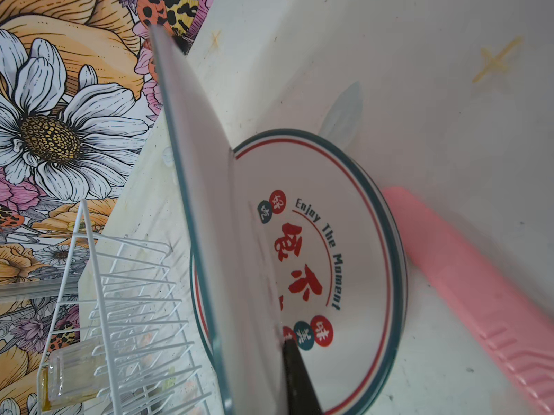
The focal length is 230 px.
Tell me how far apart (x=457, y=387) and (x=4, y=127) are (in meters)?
0.62

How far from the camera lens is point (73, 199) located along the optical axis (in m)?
0.54

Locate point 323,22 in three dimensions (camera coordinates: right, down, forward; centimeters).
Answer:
(4.0, -14.7, 20.7)

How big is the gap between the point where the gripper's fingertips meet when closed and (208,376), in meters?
0.24

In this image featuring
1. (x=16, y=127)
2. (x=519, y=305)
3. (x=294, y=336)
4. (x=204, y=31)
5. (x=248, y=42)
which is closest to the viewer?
(x=519, y=305)

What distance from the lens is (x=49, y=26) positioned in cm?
30.6

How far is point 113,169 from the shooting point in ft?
1.70

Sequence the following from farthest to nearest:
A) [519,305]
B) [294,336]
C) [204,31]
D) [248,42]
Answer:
[204,31] > [248,42] > [294,336] > [519,305]

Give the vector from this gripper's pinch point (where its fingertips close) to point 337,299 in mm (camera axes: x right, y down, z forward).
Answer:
(38, -3, 46)

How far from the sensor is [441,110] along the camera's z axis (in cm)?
14.4

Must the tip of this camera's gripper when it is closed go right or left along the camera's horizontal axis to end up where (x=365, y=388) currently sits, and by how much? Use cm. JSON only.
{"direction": "right", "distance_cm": 4.8}

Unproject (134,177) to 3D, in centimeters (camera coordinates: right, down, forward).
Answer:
(-29.7, -5.7, 48.6)

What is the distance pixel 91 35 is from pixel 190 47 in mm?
130

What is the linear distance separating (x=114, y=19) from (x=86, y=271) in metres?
0.69

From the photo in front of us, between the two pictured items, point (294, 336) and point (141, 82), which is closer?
point (294, 336)

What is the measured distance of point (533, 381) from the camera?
0.329 feet

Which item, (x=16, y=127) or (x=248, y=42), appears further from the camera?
(x=16, y=127)

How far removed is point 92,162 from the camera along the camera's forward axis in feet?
1.58

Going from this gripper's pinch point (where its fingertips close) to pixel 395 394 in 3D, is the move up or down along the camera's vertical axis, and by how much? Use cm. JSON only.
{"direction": "down", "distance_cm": 5.7}

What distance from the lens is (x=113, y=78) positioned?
0.38m

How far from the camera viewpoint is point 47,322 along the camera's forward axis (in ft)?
2.42

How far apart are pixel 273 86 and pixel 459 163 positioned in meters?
0.18

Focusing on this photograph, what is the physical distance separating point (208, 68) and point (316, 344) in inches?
13.25

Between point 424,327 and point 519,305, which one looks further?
point 424,327

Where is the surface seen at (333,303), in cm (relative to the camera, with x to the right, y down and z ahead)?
(3.5, 5.5, 13.9)

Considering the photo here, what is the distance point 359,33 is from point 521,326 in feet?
0.65

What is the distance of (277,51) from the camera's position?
24.1 centimetres
